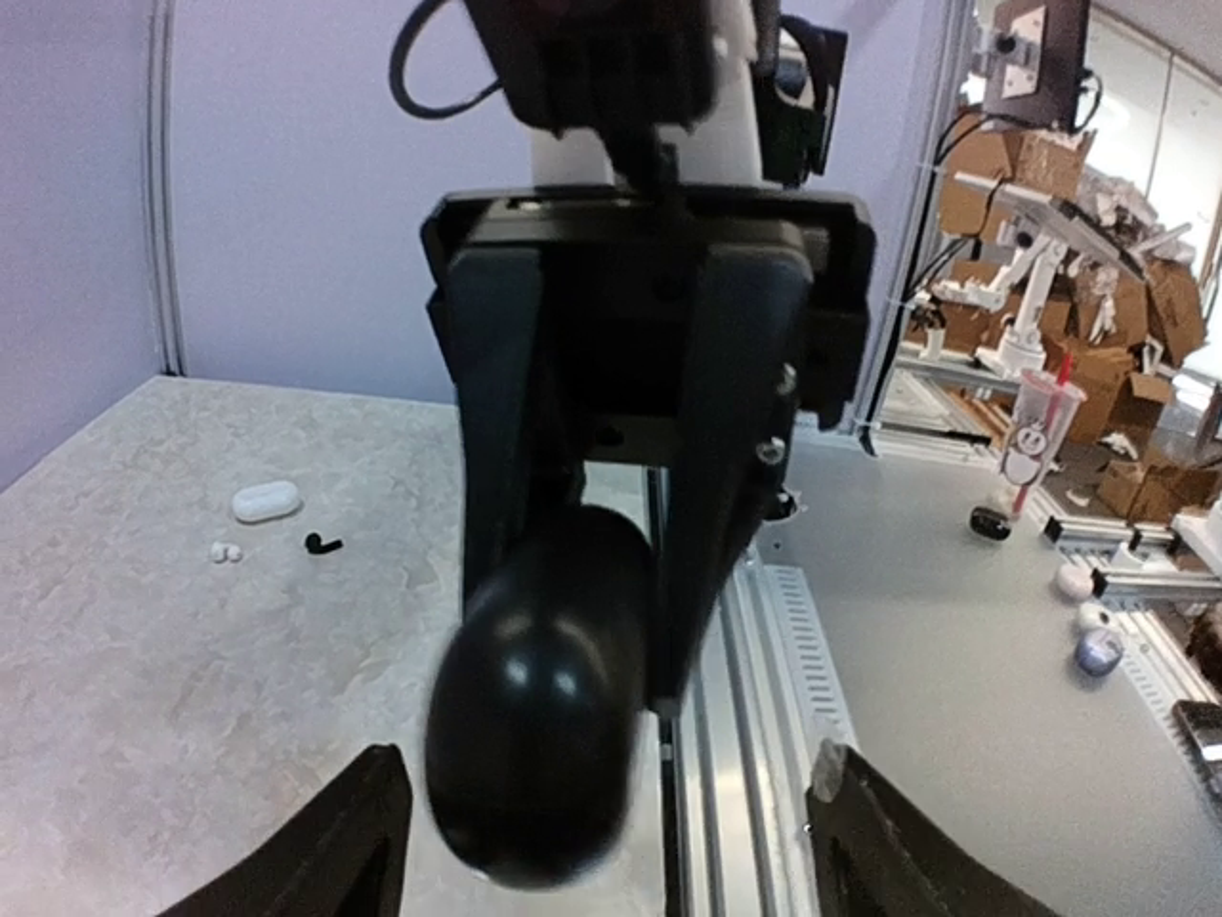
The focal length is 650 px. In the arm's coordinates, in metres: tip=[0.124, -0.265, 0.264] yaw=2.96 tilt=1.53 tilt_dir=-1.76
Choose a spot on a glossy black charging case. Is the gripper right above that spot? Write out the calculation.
Glossy black charging case: at (533, 709)
Going straight down, the gripper lands at: (608, 787)
Error right in the picture ≈ -0.012 m
Error up in the picture ≈ -0.016 m, after correcting for the viewing angle (in raw pixels, the point is above the landing spot)
Picture right, in the arm's axes = (cos(yaw), sin(yaw)) = (cos(2.96), sin(2.96)) = (-0.984, 0.181)
Picture up, in the arm's axes = (-sin(yaw), cos(yaw)) = (-0.181, -0.984)
Move = error right × picture right + error up × picture up = -0.012 × (-0.984, 0.181) + (-0.016) × (-0.181, -0.984) = (0.015, 0.014) m
New position = tip + move = (0.124, -0.265) + (0.015, 0.014) = (0.139, -0.251) m
Distance to move = √(0.015² + 0.014²) = 0.021 m
Lined up (within 0.02 m)? 0.021 ≥ 0.02, so no
